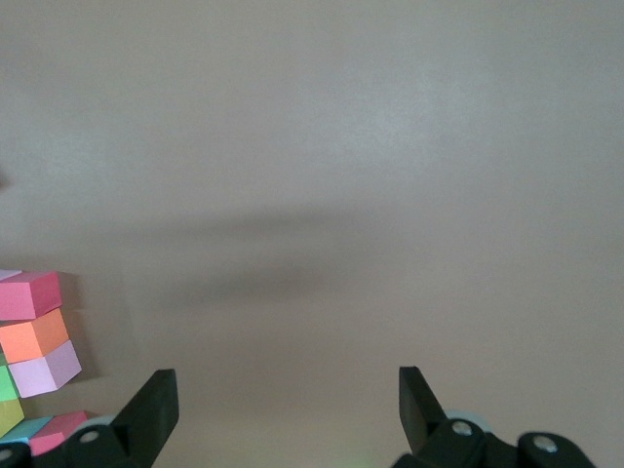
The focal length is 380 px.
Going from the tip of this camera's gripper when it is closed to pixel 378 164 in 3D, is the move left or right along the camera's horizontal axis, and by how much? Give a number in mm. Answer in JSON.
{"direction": "right", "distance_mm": 107}

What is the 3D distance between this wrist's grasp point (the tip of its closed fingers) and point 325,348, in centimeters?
47.3

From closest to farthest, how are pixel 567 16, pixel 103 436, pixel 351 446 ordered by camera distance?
pixel 103 436
pixel 567 16
pixel 351 446

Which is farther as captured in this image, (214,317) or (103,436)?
(214,317)

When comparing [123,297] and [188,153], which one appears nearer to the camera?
[188,153]

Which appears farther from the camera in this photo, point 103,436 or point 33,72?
point 33,72

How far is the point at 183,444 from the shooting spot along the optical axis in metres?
0.669

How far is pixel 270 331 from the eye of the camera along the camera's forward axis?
0.618 meters

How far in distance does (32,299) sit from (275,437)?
45.0cm

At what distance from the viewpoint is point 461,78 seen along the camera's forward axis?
531 millimetres

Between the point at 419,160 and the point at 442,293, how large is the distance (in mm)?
211

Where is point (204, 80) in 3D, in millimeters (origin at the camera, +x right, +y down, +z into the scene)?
(-161, -228, 551)

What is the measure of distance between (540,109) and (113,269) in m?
0.697

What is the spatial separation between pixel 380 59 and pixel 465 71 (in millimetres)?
121

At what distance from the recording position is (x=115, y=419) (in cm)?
11.6

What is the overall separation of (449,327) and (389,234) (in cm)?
18.1

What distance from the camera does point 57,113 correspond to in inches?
22.49

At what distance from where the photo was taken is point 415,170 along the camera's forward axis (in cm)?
55.9

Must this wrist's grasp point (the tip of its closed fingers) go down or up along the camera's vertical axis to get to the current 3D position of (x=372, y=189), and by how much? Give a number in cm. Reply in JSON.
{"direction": "up", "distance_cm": 12.9}

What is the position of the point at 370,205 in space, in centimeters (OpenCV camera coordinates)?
(8.4, -4.6, 57.2)

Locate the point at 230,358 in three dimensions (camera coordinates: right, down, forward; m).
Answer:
(-0.140, 0.206, 0.632)

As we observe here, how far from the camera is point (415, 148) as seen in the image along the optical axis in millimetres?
553

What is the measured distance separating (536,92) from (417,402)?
1.830 feet

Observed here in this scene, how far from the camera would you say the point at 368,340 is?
0.613 m

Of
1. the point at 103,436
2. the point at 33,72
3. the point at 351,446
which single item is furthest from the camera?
the point at 351,446

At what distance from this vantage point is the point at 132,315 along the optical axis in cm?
62.7

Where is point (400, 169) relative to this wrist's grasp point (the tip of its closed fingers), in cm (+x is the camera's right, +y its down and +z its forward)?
(13.8, -15.8, 39.6)
